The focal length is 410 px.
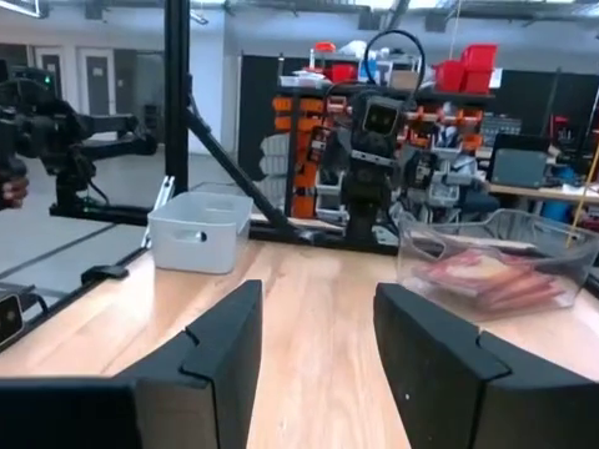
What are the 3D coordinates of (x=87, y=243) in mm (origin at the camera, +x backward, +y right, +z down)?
(-3053, -1659, 152)

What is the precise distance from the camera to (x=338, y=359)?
0.427 meters

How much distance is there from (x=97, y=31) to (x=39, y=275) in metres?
3.484

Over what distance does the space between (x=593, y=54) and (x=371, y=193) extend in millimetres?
4598

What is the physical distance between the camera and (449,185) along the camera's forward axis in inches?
87.40

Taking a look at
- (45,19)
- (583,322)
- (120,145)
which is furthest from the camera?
(45,19)

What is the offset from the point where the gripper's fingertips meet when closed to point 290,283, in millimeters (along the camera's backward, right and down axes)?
(-491, -19, 69)

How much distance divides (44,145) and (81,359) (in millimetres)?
495

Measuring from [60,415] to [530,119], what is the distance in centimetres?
486.8

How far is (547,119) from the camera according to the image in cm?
415.5

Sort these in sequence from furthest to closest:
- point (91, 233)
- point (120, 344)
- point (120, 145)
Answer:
point (91, 233), point (120, 145), point (120, 344)

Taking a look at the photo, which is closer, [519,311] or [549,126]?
[519,311]

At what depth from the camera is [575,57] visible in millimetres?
4083

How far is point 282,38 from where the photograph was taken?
453.2 centimetres

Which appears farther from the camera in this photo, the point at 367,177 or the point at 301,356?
the point at 367,177

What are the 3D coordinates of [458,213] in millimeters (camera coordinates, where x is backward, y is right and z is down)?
(-2316, 891, -59)

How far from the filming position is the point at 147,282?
1.845 feet

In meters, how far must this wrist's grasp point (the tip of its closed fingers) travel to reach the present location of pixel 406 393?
0.034

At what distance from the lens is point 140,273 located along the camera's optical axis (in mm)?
588

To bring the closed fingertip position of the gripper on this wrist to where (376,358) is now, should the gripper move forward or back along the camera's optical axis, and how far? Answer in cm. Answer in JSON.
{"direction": "forward", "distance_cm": 32.7}

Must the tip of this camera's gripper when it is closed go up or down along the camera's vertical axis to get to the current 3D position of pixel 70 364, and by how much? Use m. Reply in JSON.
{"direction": "down", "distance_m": 0.117}

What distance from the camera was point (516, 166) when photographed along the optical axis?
2.135m

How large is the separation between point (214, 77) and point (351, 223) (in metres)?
4.439

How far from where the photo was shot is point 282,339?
45.4cm

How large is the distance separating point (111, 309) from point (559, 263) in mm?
591

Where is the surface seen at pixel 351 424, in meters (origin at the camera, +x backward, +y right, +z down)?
(-0.338, 0.043, 0.168)
